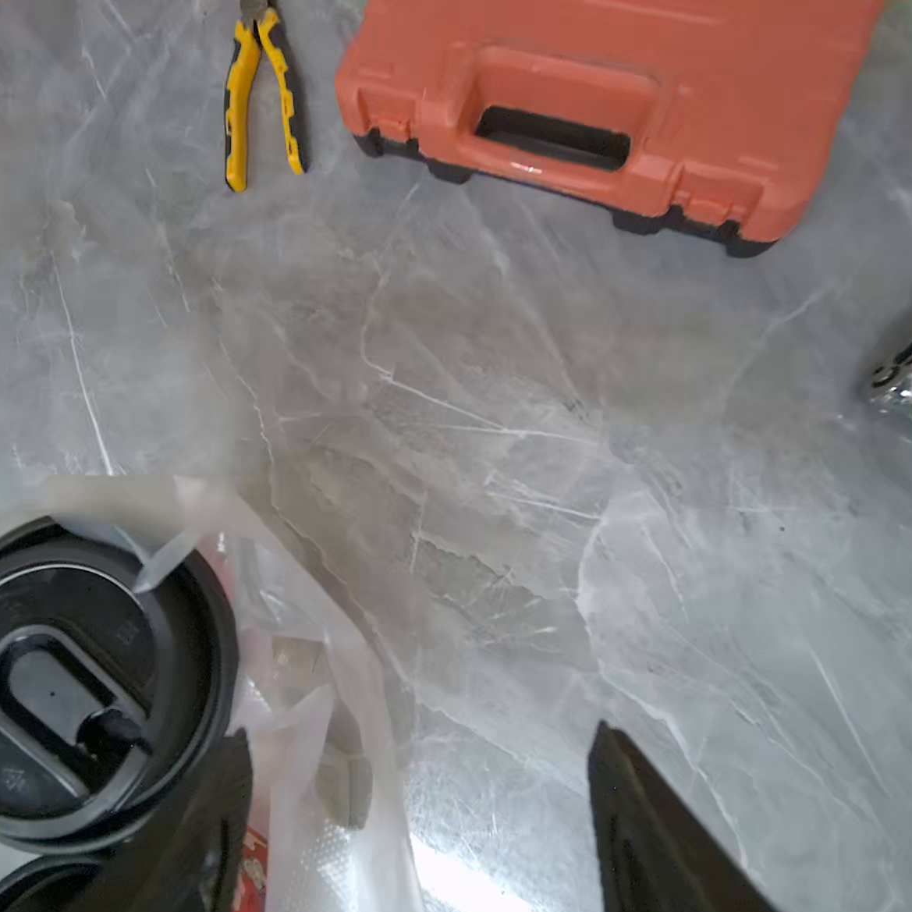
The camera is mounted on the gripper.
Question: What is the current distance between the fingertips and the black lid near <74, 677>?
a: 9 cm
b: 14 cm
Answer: a

